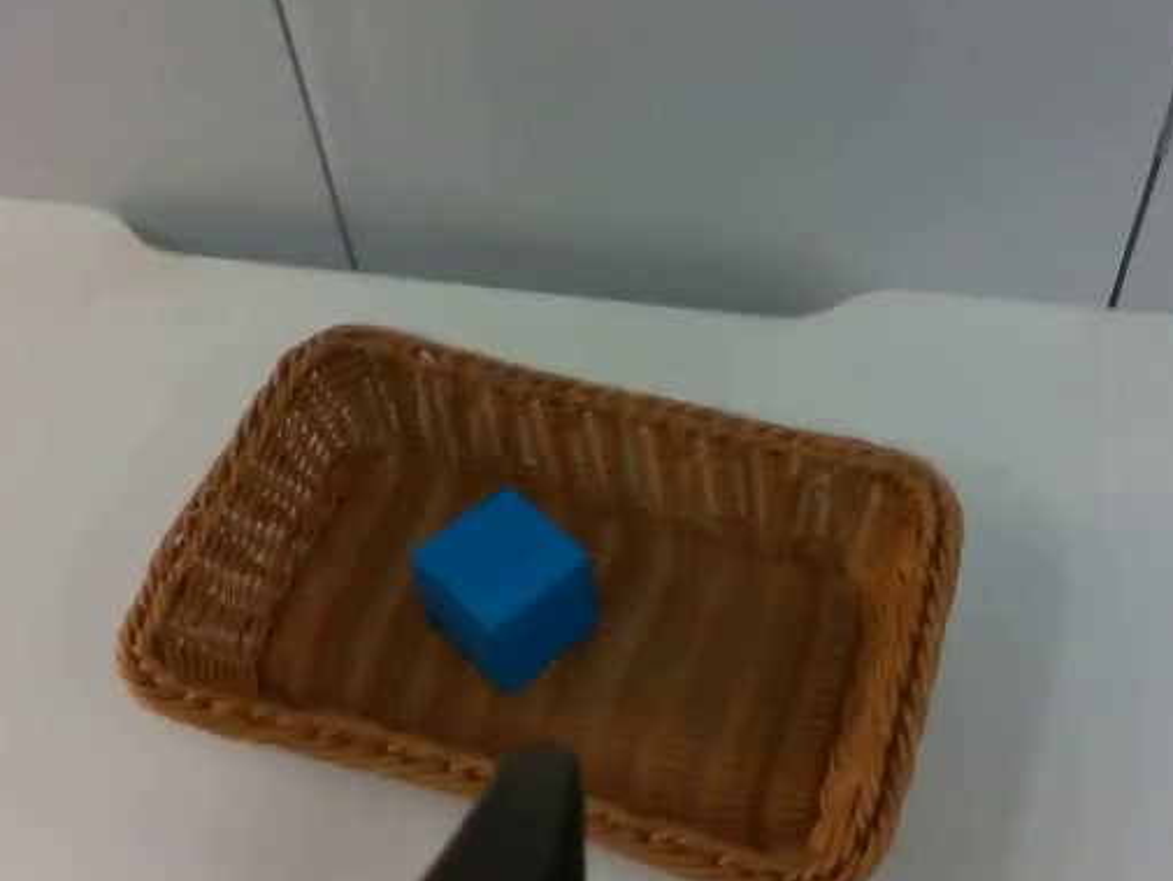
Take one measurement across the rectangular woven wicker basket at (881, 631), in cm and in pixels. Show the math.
Actual span: about 30.3 cm
Edges: (201, 482), (926, 706)
Span in pixels = sqrt((926 - 201)^2 + (706 - 482)^2) = 759 px
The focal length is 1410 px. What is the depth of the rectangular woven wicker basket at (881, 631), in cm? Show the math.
Depth = focal length * actual span / span in pixels = 1410 * 30.3 / 759 = 56.3 cm
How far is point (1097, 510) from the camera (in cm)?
63.2
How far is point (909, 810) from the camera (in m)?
0.542
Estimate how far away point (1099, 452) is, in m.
0.654
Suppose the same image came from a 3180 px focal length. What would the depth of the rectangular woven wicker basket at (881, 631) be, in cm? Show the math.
Depth = focal length * actual span / span in pixels = 3180 * 30.3 / 759 = 126.9 cm
